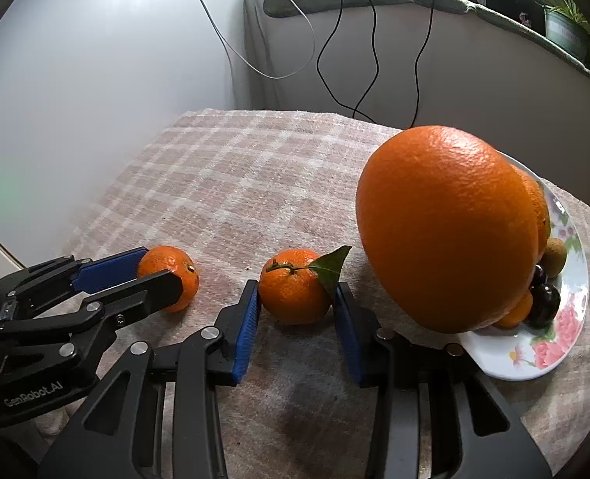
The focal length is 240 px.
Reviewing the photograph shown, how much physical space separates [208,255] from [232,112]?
0.223 meters

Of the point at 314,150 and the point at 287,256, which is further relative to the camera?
the point at 314,150

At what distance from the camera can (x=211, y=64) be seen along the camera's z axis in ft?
1.155

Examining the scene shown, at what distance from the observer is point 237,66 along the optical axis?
41.7 cm

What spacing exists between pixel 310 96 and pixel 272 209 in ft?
1.439

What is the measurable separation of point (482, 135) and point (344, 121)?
0.402 m

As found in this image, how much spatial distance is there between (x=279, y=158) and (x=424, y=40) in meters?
0.395

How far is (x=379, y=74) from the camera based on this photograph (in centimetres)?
37.8

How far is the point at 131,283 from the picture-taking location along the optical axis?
93 mm

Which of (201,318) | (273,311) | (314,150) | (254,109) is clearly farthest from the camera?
(254,109)

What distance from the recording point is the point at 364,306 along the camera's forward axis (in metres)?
0.127

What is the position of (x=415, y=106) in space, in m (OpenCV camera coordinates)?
(0.264, -0.284, 0.415)

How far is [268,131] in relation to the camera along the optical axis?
0.243m

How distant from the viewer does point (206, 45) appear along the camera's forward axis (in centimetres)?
31.7

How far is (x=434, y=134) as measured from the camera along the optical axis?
5.9 cm

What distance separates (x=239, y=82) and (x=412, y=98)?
38.3 cm

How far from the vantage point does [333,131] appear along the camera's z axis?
0.229m

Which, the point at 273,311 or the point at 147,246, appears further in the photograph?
the point at 147,246

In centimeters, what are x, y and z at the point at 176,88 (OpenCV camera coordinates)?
(-20.1, -25.3, 31.1)

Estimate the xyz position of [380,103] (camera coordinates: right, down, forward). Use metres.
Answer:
(0.184, -0.291, 0.433)

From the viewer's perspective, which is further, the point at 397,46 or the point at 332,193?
the point at 397,46

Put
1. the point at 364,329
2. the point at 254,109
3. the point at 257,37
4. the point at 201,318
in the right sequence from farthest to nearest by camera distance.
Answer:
the point at 254,109, the point at 257,37, the point at 201,318, the point at 364,329

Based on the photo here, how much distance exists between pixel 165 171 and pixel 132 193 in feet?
0.148
